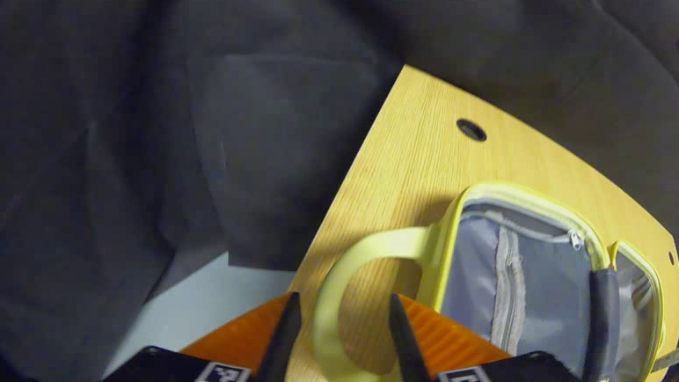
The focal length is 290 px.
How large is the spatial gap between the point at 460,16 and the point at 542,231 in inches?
14.92

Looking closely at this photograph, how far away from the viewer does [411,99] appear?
39.2cm

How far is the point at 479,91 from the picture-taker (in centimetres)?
44.8

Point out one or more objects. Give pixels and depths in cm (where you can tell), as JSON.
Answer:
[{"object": "wooden table", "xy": [421, 150], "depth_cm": 31.8}, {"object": "small yellow-green suitcase", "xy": [544, 282], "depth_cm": 21.6}, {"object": "pale floor", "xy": [210, 300]}]

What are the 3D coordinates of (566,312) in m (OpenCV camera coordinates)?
(0.238, 0.150, 0.198)

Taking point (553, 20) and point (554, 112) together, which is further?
point (554, 112)

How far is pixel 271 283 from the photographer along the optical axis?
2.748 feet

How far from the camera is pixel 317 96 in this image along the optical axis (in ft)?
1.474

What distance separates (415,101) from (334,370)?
393 millimetres

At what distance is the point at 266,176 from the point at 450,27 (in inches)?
18.54

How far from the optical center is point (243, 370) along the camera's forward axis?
6.8cm

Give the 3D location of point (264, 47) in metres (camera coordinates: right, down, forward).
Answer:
(-0.123, -0.258, 0.386)

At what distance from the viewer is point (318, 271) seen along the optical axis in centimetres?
19.4

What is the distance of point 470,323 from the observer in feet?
0.598

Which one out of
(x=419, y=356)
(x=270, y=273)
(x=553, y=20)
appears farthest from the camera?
(x=270, y=273)

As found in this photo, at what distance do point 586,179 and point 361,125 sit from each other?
1.641 feet

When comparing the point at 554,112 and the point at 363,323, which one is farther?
the point at 554,112

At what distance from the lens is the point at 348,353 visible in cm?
15.6
